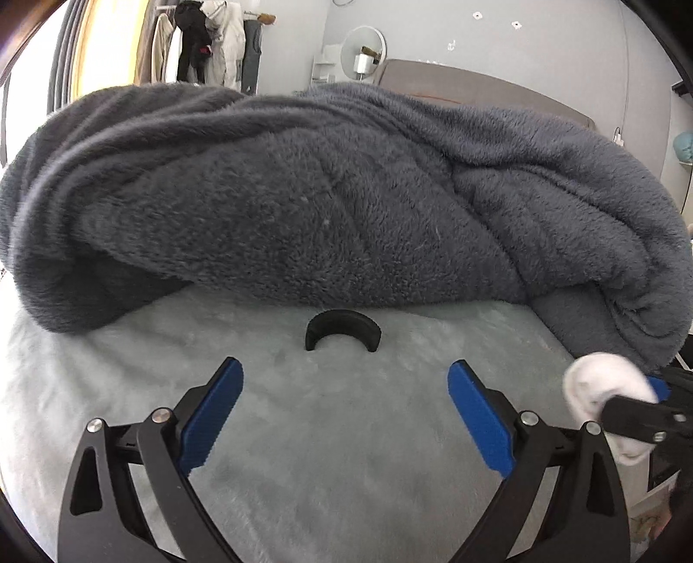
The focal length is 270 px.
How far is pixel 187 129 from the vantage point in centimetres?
12.3

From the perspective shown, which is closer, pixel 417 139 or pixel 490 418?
pixel 490 418

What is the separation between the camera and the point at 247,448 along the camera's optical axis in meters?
0.11

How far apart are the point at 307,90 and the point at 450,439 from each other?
0.47 metres

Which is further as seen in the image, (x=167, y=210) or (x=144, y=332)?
(x=144, y=332)

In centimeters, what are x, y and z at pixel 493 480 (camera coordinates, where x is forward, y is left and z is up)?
(10.0, -8.2, -10.7)

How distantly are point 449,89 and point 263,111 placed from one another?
1.77 metres

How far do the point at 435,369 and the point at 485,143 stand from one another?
25.0 centimetres

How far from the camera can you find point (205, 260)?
5.52 inches

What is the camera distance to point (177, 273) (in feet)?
0.46

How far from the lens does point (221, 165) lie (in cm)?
13.5

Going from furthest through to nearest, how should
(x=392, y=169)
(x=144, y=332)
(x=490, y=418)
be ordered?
(x=392, y=169) > (x=144, y=332) > (x=490, y=418)

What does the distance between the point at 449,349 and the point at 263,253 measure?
0.487ft

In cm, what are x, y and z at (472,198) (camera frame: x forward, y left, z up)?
(27.0, -14.7, 10.1)

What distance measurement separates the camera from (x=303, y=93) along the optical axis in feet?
1.08

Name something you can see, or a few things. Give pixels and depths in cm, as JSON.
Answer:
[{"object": "pale bed cover", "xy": [303, 433], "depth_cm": 12.4}, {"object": "dark grey blanket", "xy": [329, 195], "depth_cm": 17.0}]

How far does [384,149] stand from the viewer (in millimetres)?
213

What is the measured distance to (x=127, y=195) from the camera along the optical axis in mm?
103
